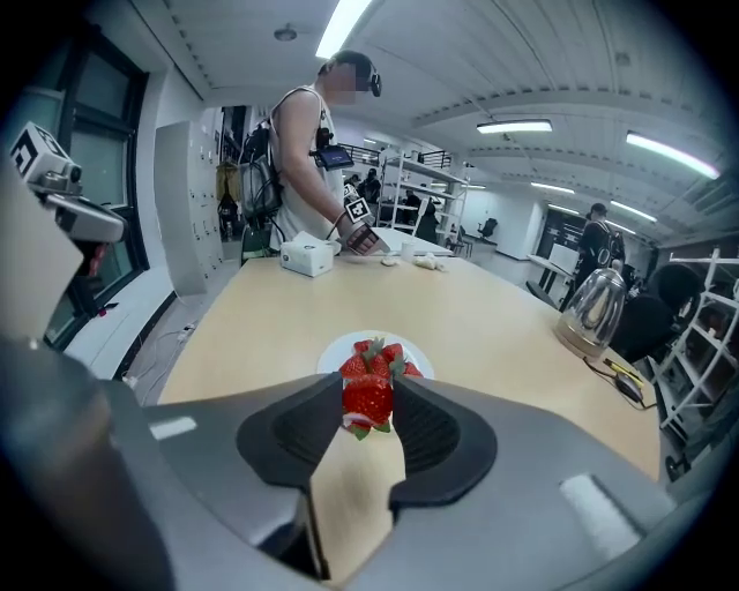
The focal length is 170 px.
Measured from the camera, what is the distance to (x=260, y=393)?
6.3cm

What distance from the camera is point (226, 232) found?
259.7 centimetres

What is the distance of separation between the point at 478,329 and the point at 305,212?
0.68m

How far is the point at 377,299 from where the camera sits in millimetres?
400

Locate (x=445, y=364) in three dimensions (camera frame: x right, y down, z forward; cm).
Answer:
(11.4, 11.6, 24.1)

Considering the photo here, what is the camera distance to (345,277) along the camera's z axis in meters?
0.49

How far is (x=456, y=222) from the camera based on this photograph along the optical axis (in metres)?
3.86

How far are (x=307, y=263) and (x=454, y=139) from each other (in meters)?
4.54

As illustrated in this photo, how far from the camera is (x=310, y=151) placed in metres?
0.50

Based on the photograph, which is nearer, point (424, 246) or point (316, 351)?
point (316, 351)

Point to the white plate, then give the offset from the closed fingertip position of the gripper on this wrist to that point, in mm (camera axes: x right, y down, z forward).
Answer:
(334, 353), offset (-44, 38, 125)

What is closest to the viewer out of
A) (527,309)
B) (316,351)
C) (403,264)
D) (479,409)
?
(479,409)

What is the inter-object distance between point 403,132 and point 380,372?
451.2 cm

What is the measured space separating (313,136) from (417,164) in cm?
293.5

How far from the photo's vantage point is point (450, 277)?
1.925 ft

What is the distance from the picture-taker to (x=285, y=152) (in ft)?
1.49

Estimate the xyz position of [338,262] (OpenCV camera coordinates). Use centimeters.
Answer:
(-11.0, -9.1, 59.7)

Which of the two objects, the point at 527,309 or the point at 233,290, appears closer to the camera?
the point at 233,290

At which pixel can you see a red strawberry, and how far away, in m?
(367,402), 0.096 m
